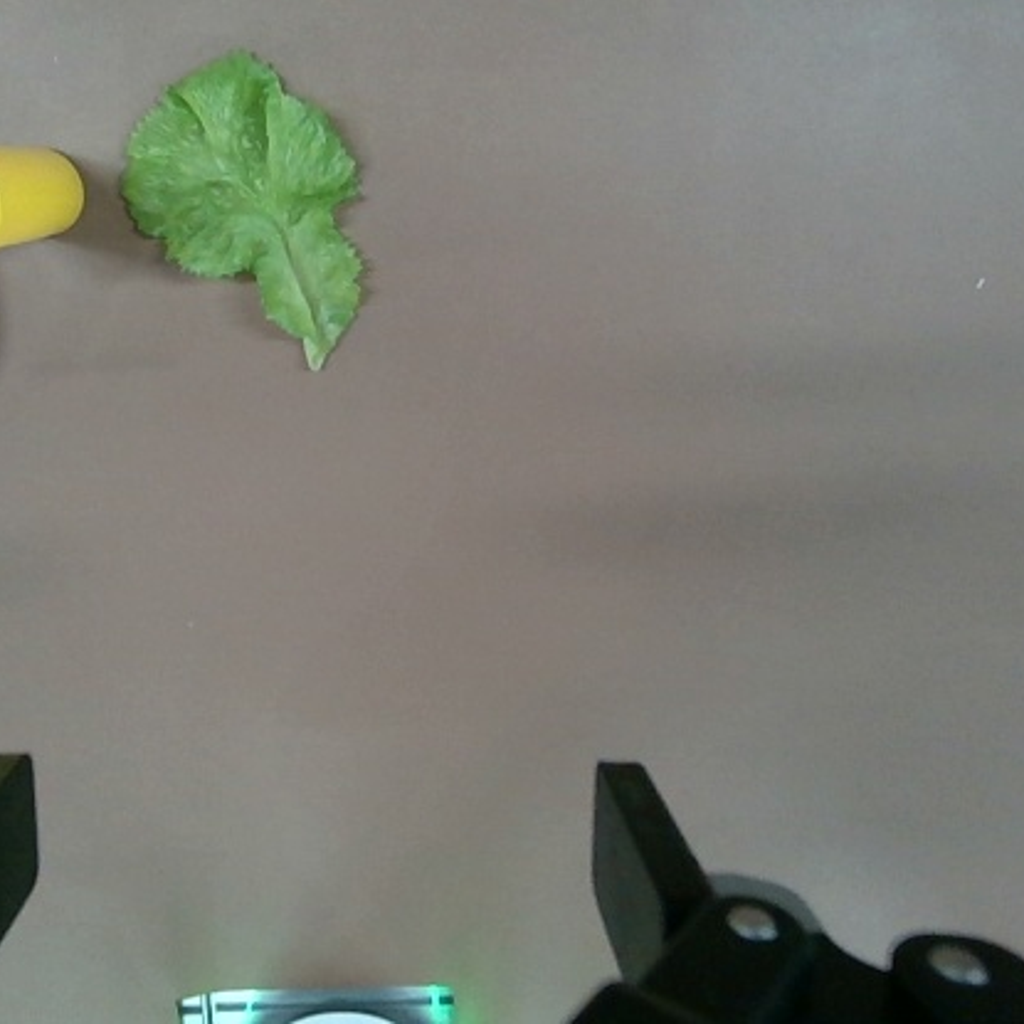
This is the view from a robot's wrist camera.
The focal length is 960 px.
In the real world, how wide is the leaf at column 240, row 178? -> The leaf at column 240, row 178: about 13.9 cm.
How much distance separates the camera from the leaf at column 240, row 178? -> About 51.2 cm.
